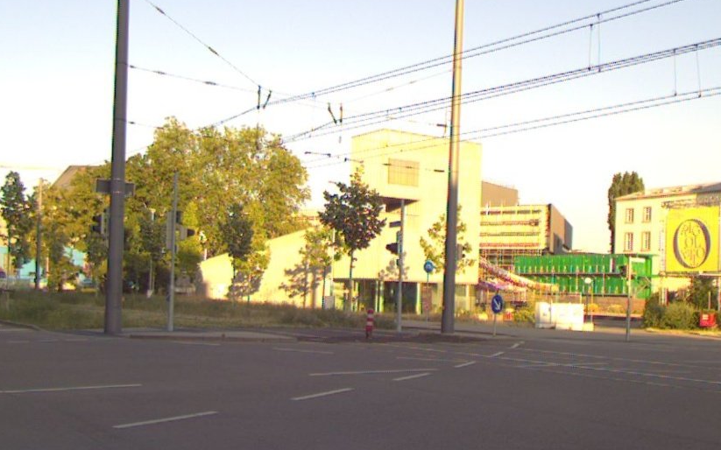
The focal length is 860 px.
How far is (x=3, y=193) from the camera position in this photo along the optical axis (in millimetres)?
36373

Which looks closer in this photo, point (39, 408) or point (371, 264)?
point (39, 408)

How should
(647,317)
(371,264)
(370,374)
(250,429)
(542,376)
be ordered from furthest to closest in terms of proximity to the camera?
(371,264) > (647,317) > (542,376) > (370,374) > (250,429)

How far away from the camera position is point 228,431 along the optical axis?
8.20 metres

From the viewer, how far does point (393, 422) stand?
8.96 metres

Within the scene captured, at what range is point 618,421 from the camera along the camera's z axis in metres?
9.43

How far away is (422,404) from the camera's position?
10.5m

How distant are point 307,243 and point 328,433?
65486 millimetres

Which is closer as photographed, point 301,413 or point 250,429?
point 250,429

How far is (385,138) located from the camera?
65.4 meters

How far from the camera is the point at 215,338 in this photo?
20.3m

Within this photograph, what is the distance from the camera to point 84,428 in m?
8.14

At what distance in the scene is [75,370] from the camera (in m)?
13.1

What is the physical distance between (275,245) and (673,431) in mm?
70394

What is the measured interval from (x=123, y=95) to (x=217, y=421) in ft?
57.5

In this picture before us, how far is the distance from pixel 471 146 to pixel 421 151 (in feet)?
16.3

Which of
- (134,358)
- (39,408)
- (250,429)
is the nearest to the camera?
(250,429)

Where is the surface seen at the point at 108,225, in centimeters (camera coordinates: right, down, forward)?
(-708, 2, 2400)

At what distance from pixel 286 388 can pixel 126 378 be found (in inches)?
103

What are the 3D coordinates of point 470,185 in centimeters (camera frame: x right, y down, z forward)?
(869, -301, 6969)

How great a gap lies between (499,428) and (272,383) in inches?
168

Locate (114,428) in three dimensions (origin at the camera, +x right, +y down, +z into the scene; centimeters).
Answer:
(-241, 190, 824)

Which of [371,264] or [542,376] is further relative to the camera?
[371,264]
